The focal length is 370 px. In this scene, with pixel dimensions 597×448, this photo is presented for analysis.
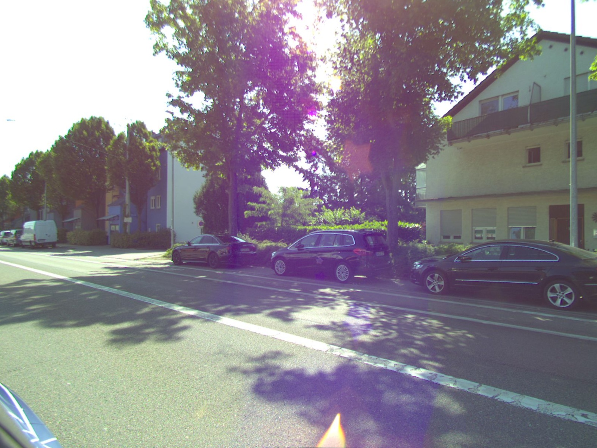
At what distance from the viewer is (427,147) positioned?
39.6ft

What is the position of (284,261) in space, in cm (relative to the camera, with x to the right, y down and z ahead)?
(-49, 128, 1313)

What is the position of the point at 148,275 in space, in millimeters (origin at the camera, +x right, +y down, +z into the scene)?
(-5232, 1744, 13265)

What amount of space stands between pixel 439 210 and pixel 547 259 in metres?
13.0

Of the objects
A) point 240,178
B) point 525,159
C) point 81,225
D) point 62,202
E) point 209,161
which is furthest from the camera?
point 62,202

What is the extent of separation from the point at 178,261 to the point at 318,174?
22.2 m

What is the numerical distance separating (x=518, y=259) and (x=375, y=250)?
4.02m

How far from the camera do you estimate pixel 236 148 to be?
61.8ft

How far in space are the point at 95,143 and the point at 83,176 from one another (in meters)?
3.56

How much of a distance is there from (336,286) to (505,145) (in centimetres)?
1240

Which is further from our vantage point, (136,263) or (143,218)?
(143,218)

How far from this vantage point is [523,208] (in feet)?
56.0

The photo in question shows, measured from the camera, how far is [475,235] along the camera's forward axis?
18878 mm

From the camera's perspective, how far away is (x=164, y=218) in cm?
3591

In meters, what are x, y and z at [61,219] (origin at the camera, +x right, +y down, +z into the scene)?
(-30.41, -0.55, 49.18)

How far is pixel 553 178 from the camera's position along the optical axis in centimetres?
1600

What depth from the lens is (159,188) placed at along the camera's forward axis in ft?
121

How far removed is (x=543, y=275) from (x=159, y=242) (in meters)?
32.2

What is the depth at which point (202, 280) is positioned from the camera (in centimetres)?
1172

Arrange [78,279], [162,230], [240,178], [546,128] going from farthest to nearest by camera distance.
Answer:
[162,230], [240,178], [546,128], [78,279]

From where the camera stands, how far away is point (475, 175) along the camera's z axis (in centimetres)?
1878

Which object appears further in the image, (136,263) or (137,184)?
(137,184)
